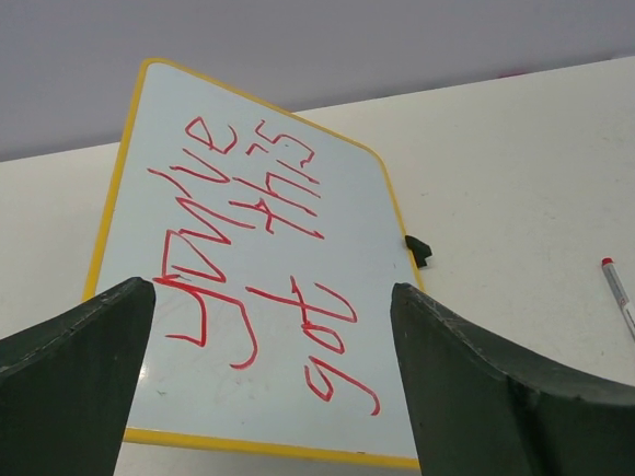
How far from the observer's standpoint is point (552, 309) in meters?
0.453

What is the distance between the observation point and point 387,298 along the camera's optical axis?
1.314 ft

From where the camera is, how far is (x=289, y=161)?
1.470 ft

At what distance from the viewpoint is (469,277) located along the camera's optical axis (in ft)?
1.570

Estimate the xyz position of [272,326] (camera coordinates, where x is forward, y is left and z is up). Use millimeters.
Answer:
(314, 31, -59)

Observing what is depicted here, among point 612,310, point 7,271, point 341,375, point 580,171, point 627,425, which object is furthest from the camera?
point 580,171

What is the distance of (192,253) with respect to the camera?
0.315 m

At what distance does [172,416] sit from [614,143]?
614mm

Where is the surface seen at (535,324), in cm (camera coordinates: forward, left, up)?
(44.3, -19.7, -7.8)

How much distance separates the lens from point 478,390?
0.081 metres

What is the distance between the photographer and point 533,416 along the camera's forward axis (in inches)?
2.49

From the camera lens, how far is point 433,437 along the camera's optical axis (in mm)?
106

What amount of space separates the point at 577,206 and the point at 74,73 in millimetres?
612

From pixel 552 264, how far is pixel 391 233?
167 millimetres

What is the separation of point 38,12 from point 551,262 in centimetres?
61.3

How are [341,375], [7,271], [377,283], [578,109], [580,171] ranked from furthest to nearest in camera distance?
1. [578,109]
2. [580,171]
3. [7,271]
4. [377,283]
5. [341,375]

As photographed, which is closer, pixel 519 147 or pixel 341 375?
pixel 341 375

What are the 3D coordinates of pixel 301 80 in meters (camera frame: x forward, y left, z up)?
(0.652, 0.023, 0.217)

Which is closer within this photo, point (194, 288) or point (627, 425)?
point (627, 425)

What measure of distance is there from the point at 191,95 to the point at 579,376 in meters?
0.411

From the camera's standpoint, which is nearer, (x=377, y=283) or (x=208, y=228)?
(x=208, y=228)

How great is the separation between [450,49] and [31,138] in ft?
1.939

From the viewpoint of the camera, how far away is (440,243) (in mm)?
509
